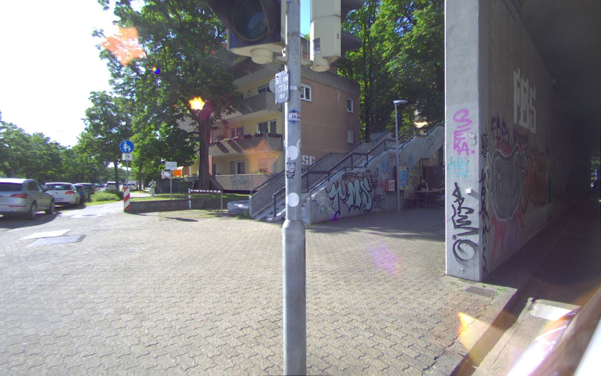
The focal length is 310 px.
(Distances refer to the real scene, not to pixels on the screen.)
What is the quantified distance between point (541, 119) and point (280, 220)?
8395 mm

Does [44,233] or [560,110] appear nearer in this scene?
[44,233]

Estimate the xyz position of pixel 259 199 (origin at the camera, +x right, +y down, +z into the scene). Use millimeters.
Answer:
(-1472, 562, 12335)

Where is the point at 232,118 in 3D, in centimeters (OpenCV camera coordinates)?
(-516, -514, 2518)

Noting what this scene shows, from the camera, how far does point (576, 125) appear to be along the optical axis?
18.4 meters

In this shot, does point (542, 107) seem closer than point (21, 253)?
No

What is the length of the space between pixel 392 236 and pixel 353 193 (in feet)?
12.7

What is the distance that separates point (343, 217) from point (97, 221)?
29.7 feet

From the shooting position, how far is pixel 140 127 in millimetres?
19375

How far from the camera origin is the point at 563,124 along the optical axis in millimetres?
13245

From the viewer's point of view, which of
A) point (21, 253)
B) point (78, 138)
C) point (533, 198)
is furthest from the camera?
point (78, 138)

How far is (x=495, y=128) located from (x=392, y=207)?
8.83 metres

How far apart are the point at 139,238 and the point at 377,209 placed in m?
8.75

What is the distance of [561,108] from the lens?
12.3 m

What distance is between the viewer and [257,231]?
342 inches

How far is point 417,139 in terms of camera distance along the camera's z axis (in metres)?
15.3

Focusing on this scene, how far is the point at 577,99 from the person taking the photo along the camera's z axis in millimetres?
14164

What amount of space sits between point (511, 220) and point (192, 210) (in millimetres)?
13089

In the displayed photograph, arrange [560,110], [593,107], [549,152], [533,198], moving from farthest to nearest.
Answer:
[593,107] → [560,110] → [549,152] → [533,198]

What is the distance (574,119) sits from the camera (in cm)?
1740

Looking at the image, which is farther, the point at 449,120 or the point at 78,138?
the point at 78,138

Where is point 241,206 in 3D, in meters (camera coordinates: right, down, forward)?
(-2.27, 0.86, 12.76)

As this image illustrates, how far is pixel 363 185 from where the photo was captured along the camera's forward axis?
1200 centimetres
